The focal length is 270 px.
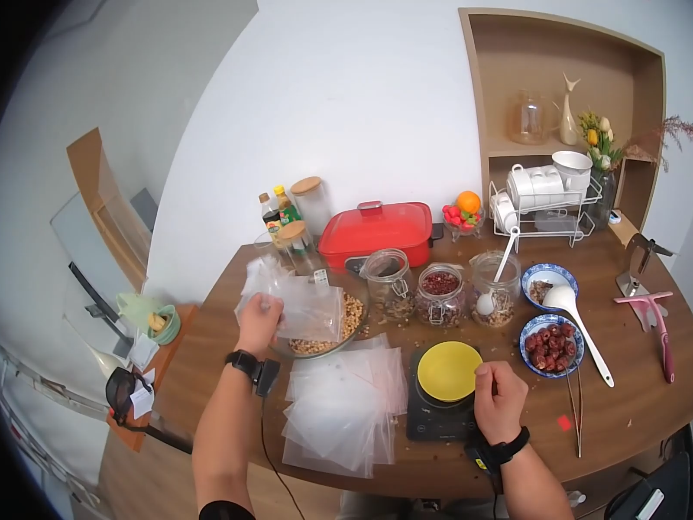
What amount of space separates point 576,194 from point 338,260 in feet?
2.258

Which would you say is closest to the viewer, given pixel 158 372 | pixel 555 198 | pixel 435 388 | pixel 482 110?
pixel 435 388

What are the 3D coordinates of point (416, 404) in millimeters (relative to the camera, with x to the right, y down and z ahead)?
(120, 263, 421)

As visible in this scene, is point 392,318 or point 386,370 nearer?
point 386,370

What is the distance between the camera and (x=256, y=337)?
440 mm

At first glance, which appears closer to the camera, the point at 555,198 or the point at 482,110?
the point at 555,198

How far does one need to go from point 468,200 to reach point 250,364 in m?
0.682

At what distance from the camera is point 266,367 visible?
426 mm

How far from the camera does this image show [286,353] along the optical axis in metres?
0.595

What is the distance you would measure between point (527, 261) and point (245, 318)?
701 mm

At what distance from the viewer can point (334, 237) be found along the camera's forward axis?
0.778 m

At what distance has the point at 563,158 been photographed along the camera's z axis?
478 mm

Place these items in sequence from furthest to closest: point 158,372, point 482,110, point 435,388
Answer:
point 158,372
point 482,110
point 435,388

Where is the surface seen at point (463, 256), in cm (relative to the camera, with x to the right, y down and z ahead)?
(33.3, -1.1, 71.5)

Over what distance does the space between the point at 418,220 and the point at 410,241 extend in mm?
70

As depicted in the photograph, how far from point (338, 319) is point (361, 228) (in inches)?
11.10

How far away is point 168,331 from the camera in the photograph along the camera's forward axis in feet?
4.103

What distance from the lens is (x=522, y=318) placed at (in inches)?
18.88

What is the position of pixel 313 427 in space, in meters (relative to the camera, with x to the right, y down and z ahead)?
(-0.076, 0.330, 0.455)

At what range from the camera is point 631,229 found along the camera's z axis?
483mm

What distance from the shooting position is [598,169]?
469mm

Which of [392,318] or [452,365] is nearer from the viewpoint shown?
[452,365]

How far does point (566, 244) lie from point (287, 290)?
81.2 centimetres
